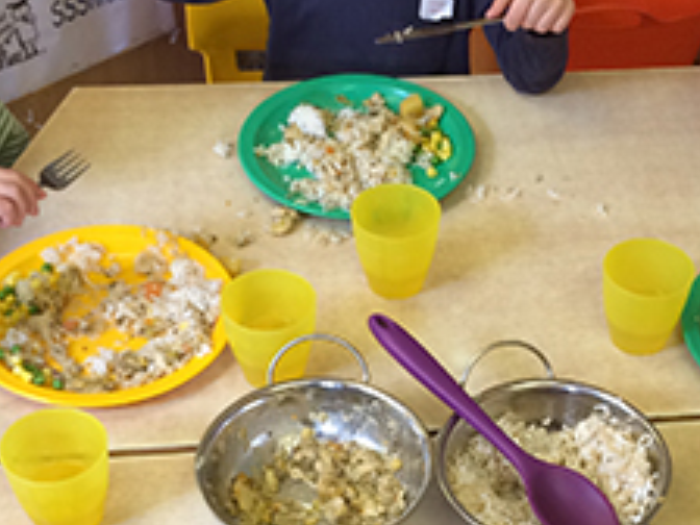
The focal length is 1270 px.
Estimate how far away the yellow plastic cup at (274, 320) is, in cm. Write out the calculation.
Opposite edges: (260, 269), (260, 386)
Real size ≈ 13.6 cm
Size in pixels = 386 - 269 = 117 px
Depth = focal length × real size / size in pixels = 1270 × 13.6 / 117 = 147.6 cm
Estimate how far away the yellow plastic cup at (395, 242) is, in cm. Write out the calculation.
Opposite edges: (395, 183), (395, 300)
Real size ≈ 14.2 cm
Size in pixels = 300 - 183 = 117 px
Depth = focal length × real size / size in pixels = 1270 × 14.2 / 117 = 154.1 cm
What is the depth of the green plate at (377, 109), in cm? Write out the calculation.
Opposite edges: (243, 170), (468, 122)
Real size ≈ 32.4 cm
Size in pixels = √((468 - 243)² + (170 - 122)²) = 230 px
Depth = focal length × real size / size in pixels = 1270 × 32.4 / 230 = 178.9 cm
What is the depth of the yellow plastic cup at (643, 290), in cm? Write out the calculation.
Opposite edges: (648, 237), (648, 355)
Real size ≈ 14.1 cm
Size in pixels = 355 - 237 = 118 px
Depth = focal length × real size / size in pixels = 1270 × 14.1 / 118 = 151.8 cm
